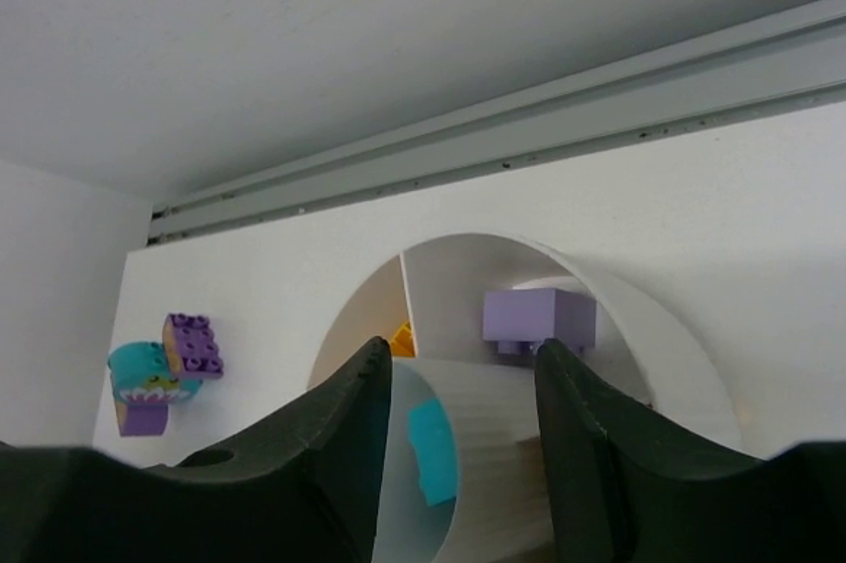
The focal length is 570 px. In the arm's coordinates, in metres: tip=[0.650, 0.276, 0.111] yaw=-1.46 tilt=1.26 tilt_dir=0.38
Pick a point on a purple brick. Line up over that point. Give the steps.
Purple brick: pixel (519, 317)
Where the gripper would land: (642, 388)
Error right in the image ≈ -0.015 m
Error up in the image ≈ 0.020 m
Image right, in the arm's axes = (cos(yaw), sin(yaw)) = (cos(-1.46), sin(-1.46)) = (0.111, -0.994)
Image up, in the arm's axes = (-sin(yaw), cos(yaw)) = (0.994, 0.111)
Move = error right * image right + error up * image up = -0.015 * (0.111, -0.994) + 0.020 * (0.994, 0.111) = (0.018, 0.017) m
Goal = tip + move = (0.650, 0.276) + (0.018, 0.017) = (0.668, 0.293) m
Length of the move = sqrt(0.018^2 + 0.017^2) = 0.025 m
Already lined up (within 0.02 m)? 0.025 >= 0.02, so no
